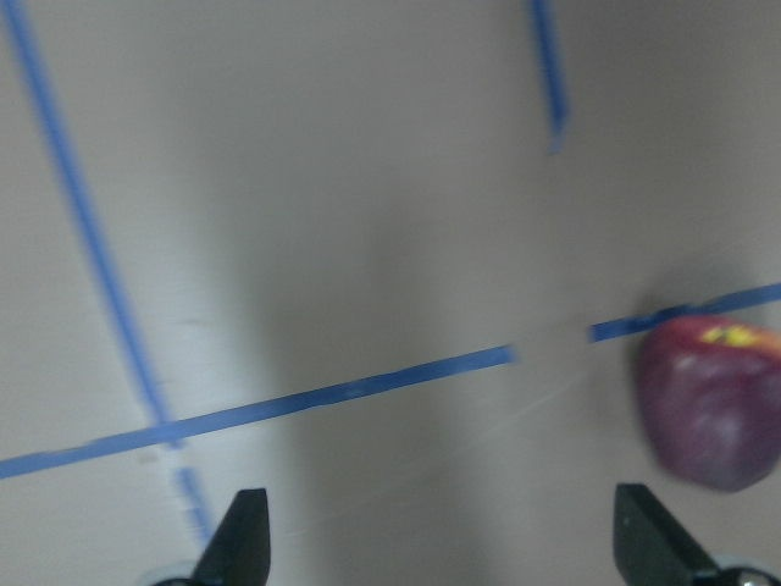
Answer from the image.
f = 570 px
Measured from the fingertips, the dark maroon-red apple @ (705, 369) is 184 mm away.
